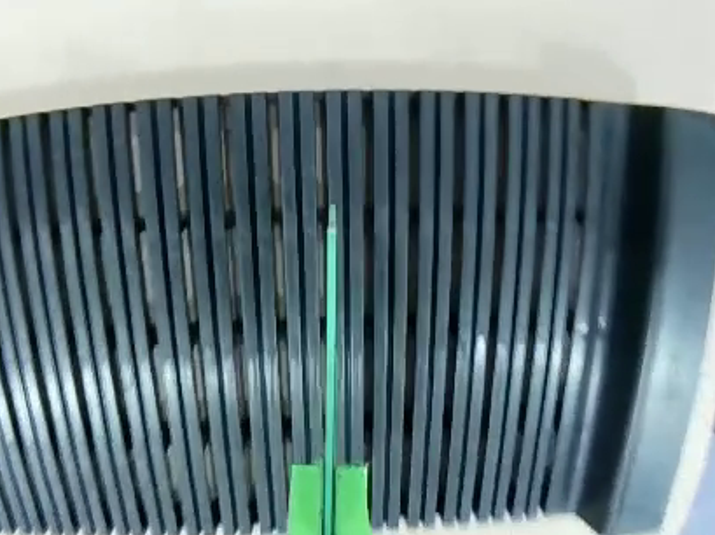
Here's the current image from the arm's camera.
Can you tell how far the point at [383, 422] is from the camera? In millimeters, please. Depth: 236 mm.
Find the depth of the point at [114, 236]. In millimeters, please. About 208 mm.
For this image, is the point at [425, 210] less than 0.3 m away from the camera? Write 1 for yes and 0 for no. 1
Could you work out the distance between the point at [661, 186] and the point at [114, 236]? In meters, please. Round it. 0.19 m or so.
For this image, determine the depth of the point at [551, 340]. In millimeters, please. Depth: 236 mm.
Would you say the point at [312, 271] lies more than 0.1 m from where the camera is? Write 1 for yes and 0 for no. 1
